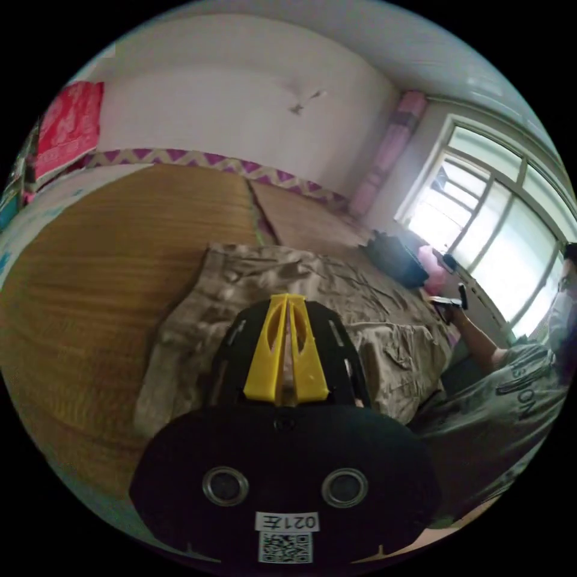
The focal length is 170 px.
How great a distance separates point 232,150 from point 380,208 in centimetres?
198.0

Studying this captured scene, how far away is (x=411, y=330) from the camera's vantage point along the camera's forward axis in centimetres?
62.8

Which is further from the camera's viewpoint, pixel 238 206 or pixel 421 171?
pixel 421 171

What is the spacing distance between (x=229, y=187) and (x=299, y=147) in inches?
48.06

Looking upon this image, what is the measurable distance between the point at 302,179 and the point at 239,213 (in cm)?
159.8

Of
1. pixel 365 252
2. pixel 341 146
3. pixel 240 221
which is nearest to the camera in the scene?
pixel 240 221

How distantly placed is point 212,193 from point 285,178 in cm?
133.8

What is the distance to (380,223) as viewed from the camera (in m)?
2.006

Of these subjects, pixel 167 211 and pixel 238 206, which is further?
pixel 238 206

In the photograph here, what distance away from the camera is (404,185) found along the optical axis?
1.631 metres

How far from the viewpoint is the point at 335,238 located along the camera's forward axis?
1083mm

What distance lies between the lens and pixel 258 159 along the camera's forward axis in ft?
5.019

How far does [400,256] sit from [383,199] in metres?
1.593

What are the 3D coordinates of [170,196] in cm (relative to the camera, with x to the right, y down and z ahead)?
(-61.4, -48.4, 62.9)

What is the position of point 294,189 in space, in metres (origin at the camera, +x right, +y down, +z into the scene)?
(0.016, -1.337, 1.936)

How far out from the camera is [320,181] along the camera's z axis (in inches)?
77.53

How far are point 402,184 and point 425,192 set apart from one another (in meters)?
0.339

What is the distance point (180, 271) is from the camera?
36.8cm

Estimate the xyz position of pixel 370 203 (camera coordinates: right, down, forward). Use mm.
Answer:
(1090, -1266, 2031)

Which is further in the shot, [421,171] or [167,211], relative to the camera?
[421,171]

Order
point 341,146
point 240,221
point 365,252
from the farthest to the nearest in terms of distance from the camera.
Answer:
point 341,146 → point 365,252 → point 240,221

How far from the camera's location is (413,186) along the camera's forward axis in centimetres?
154.6

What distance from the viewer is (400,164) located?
1568 millimetres
